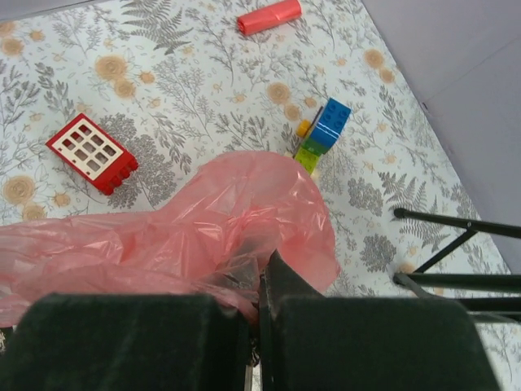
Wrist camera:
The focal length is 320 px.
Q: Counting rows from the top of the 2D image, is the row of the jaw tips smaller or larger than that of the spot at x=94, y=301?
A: smaller
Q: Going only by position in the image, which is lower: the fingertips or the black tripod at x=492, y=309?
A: the black tripod at x=492, y=309
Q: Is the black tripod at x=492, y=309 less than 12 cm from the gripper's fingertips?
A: no
